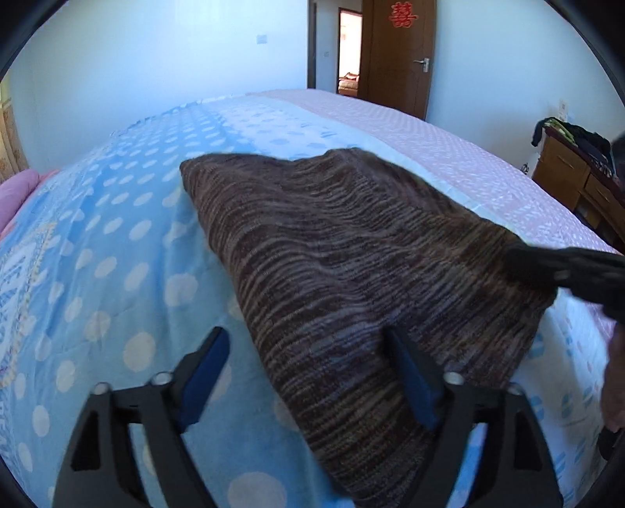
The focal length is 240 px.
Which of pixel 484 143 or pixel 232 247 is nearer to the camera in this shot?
pixel 232 247

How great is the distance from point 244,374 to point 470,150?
2.202ft

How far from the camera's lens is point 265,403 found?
11.2 cm

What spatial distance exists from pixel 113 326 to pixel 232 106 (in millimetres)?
790

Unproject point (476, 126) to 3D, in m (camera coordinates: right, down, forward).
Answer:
(1.385, -1.126, 1.306)

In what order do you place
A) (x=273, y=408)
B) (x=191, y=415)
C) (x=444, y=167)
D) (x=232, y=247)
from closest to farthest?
(x=191, y=415)
(x=273, y=408)
(x=232, y=247)
(x=444, y=167)

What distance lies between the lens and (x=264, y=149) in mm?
336

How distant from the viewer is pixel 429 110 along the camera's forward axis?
1.594 metres

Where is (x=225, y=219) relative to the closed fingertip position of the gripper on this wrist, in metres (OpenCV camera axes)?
(-0.051, -0.065, 0.015)

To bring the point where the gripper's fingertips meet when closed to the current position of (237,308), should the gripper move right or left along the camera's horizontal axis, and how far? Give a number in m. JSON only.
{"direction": "left", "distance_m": 0.045}

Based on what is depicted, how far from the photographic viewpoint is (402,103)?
1.766m

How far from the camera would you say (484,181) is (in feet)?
1.066

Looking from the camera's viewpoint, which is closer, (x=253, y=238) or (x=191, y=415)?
(x=191, y=415)

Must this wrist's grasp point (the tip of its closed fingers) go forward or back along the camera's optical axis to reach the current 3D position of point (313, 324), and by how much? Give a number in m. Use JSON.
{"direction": "back", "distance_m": 0.035}

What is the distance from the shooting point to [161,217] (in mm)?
228

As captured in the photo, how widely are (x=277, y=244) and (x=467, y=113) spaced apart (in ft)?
7.146

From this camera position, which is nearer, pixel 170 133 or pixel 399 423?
pixel 399 423

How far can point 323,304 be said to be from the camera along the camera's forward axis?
3.97 inches

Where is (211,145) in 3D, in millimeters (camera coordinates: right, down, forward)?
(-170, -220, 370)

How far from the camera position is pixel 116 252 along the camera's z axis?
0.193 metres

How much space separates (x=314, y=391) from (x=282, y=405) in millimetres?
40

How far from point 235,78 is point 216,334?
2124 mm

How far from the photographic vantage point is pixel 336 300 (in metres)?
0.104

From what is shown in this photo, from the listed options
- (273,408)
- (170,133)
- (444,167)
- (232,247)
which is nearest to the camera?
(273,408)

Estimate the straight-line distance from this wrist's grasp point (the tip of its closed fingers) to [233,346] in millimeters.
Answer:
46

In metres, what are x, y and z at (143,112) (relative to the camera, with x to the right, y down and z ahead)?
(-1.248, -1.186, 1.232)

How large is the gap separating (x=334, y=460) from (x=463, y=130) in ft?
7.364
